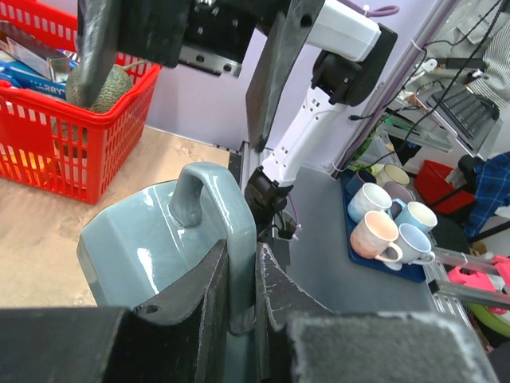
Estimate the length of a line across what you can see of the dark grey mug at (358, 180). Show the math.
Real size: about 8.4 cm
Edge pixels: (345, 189), (370, 174)
Size in pixels = sqrt((370 - 345)^2 + (189 - 174)^2) = 29 px
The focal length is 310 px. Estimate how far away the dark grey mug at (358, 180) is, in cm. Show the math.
Distance from the camera = focal length * real size / size in pixels = 310 * 8.4 / 29 = 89.8 cm
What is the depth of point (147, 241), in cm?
14.7
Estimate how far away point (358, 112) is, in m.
0.85
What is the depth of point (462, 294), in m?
0.78
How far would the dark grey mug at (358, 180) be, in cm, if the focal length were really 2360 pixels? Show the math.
Distance from the camera = focal length * real size / size in pixels = 2360 * 8.4 / 29 = 683.6 cm
